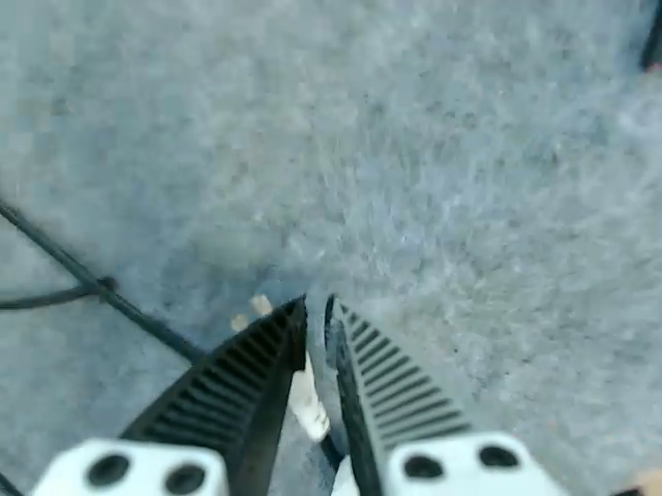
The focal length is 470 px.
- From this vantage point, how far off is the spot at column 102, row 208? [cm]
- 19.7 cm
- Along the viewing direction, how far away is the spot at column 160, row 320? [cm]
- 21.2 cm
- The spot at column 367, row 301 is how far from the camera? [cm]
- 16.2 cm
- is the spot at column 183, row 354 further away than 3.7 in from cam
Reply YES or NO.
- YES
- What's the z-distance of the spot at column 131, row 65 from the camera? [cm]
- 15.9 cm
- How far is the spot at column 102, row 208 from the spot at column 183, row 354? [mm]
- 73 mm
